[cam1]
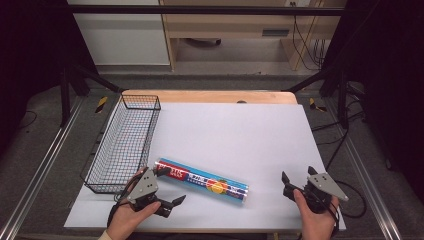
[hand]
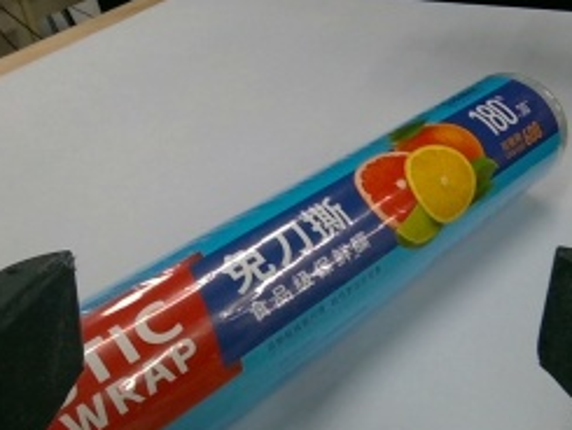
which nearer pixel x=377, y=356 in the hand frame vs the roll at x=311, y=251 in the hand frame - The roll at x=311, y=251 in the hand frame
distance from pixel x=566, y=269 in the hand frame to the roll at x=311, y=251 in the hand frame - 8.2 centimetres
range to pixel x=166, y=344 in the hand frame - 13.5 centimetres
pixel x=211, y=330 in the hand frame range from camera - 14.1 centimetres
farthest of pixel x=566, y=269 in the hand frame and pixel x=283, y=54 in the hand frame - Pixel x=283, y=54 in the hand frame
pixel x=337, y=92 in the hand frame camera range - 36.9 centimetres
